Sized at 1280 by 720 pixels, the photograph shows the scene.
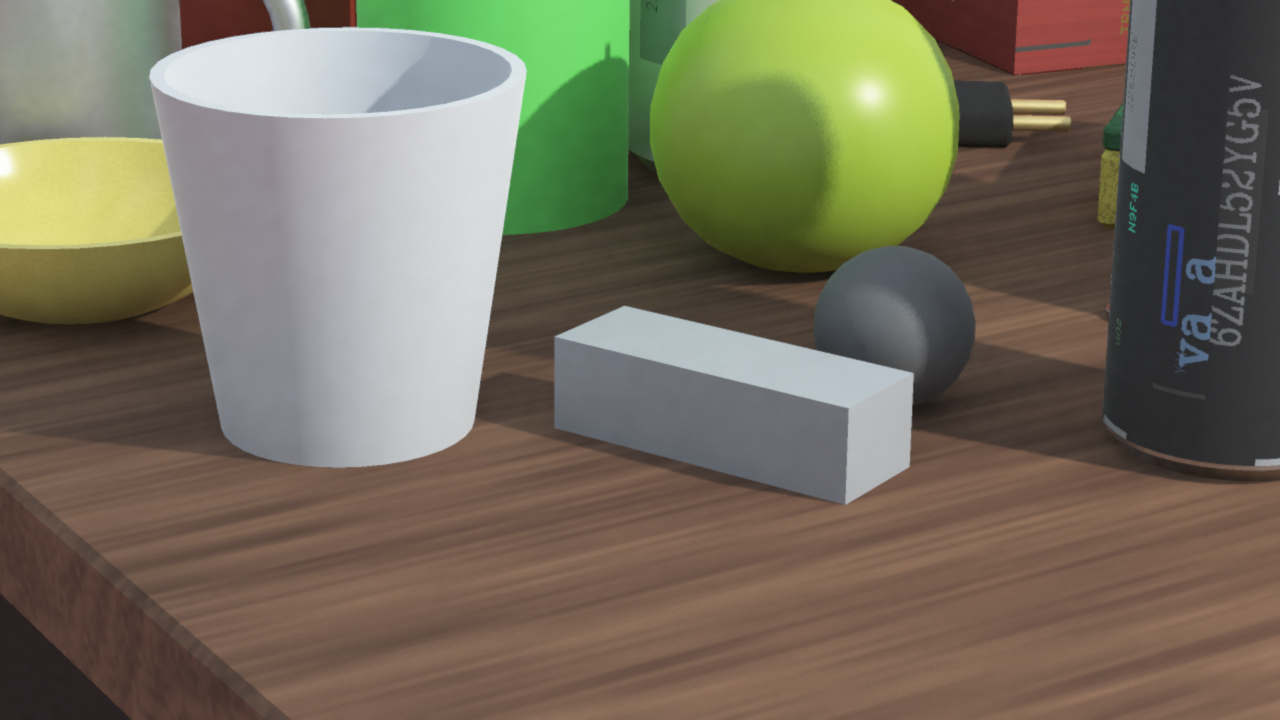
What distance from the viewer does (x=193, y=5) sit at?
83.5 cm

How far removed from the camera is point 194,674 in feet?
1.710

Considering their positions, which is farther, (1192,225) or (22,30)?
(22,30)

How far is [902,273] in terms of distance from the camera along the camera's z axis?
62.1 cm

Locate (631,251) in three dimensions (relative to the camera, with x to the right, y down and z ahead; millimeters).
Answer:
(-2, -28, 744)

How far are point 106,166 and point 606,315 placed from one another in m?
0.173

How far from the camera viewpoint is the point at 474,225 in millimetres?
592

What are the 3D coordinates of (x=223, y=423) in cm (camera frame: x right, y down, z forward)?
(-8.9, 1.4, 61.5)

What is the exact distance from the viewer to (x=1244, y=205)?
57.5 cm

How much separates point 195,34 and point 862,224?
0.237 m

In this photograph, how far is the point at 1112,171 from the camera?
0.759 m

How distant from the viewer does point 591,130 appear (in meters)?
0.759

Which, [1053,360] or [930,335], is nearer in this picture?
[930,335]

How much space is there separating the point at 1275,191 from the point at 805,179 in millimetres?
146

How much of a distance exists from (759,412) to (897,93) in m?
0.132

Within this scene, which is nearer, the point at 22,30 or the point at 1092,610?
the point at 1092,610

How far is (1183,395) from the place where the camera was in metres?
0.592
